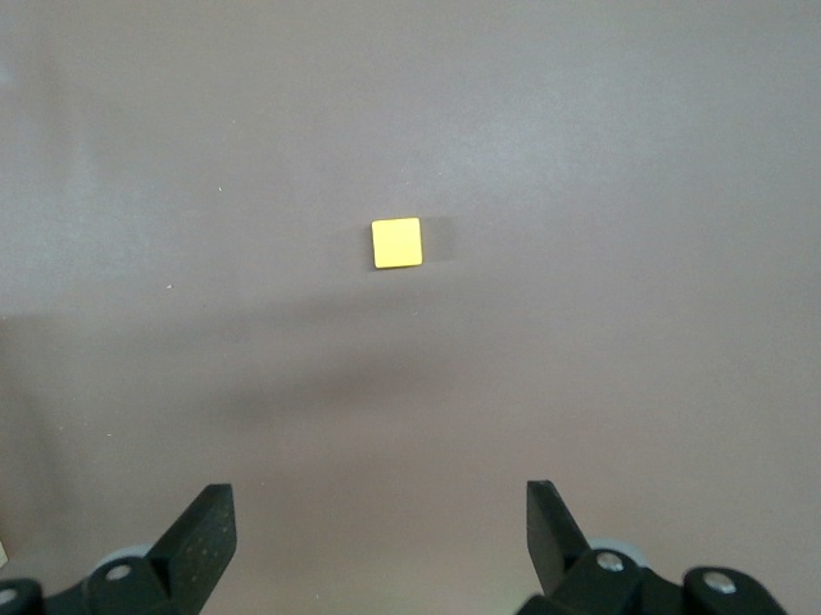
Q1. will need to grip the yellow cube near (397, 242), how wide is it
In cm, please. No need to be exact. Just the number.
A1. 5

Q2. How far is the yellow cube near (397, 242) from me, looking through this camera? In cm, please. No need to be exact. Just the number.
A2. 55

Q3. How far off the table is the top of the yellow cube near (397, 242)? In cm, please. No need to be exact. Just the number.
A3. 3

